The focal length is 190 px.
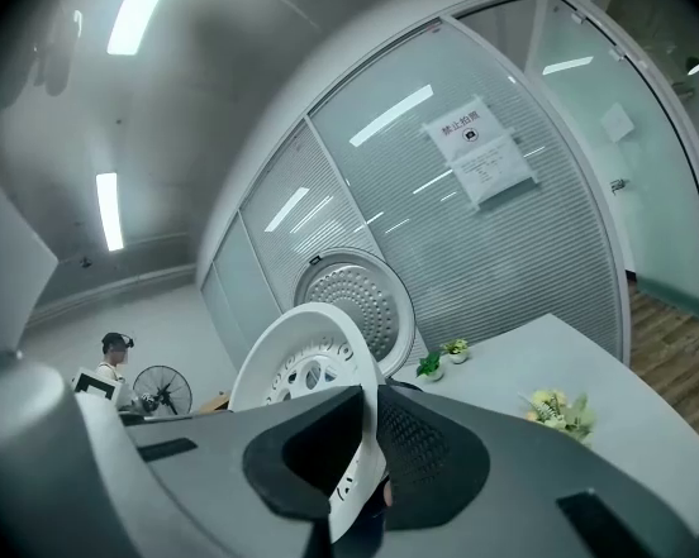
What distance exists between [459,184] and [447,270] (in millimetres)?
414

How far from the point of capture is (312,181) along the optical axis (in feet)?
3.959

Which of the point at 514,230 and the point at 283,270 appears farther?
the point at 283,270

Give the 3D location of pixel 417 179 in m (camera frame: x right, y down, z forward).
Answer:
(0.324, -0.499, 0.855)

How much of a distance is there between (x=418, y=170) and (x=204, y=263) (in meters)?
3.063

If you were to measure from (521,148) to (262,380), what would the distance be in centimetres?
114.1

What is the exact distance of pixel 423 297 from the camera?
955 mm

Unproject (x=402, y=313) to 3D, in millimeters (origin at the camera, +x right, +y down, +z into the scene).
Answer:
(86, 56, 302)

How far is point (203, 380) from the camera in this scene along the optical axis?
2.472 m

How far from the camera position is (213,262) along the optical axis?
238.7 centimetres

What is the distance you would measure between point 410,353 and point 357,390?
3.562 ft

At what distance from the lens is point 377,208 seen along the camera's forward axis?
0.998m

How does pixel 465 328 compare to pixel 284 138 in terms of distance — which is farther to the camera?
pixel 284 138

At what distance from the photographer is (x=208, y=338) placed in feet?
9.197

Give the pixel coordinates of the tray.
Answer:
(298,356)

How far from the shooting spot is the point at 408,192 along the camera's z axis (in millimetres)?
894

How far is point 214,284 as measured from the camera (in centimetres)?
252.2

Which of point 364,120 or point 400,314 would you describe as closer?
point 400,314
